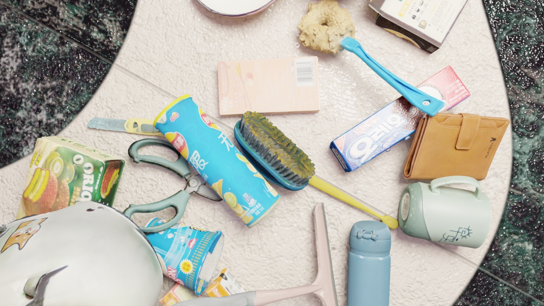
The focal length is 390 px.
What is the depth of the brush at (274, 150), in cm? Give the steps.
Opposite edges: (236, 122), (306, 185)
Real size across the view ≈ 14.2 cm
Apparent size = √((306 - 236)² + (185 - 122)²) = 94 px
Distance from the camera = focal length × real size / apparent size = 390 × 14.2 / 94 = 58.9 cm
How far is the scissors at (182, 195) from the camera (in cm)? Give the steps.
Opposite edges: (130, 145), (220, 200)
Real size across the view ≈ 16.3 cm
Apparent size = √((220 - 130)² + (200 - 145)²) = 105 px
Distance from the camera = focal length × real size / apparent size = 390 × 16.3 / 105 = 60.5 cm
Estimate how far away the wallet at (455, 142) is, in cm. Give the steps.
Opposite edges: (404, 177), (509, 120)
Real size across the view ≈ 17.3 cm
Apparent size = √((509 - 404)² + (177 - 120)²) = 119 px
Distance from the camera = focal length × real size / apparent size = 390 × 17.3 / 119 = 56.7 cm
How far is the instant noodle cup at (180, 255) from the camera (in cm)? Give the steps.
Opposite edges: (146, 236), (224, 236)
Real size across the view ≈ 11.7 cm
Apparent size = 224 - 146 = 78 px
Distance from the camera = focal length × real size / apparent size = 390 × 11.7 / 78 = 58.5 cm
